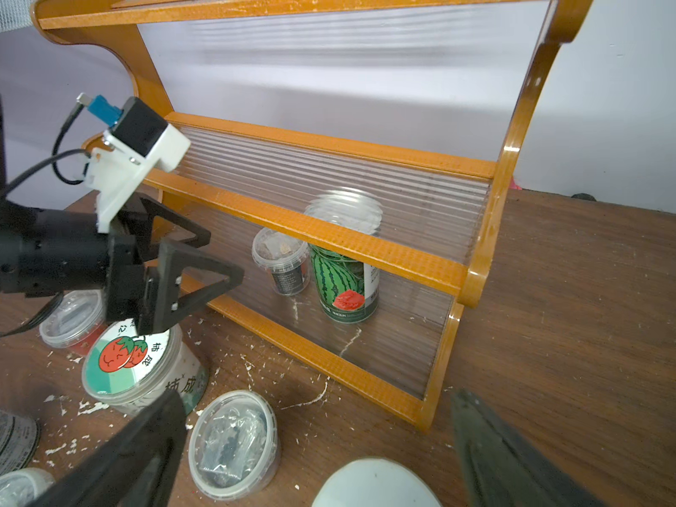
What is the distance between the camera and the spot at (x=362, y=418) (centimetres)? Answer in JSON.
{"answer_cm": 28.5}
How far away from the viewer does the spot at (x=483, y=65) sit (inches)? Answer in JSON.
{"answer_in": 16.2}
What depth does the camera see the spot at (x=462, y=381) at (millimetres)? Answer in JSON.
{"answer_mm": 303}
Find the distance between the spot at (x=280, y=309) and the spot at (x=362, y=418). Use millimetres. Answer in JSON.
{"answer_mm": 153}
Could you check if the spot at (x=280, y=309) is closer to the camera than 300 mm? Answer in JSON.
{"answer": false}
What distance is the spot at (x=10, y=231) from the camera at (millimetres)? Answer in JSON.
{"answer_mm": 157}
